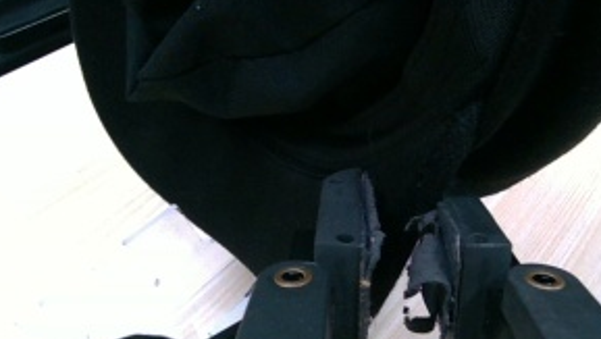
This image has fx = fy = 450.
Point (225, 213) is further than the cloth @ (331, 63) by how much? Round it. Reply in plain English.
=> Just about 7cm.
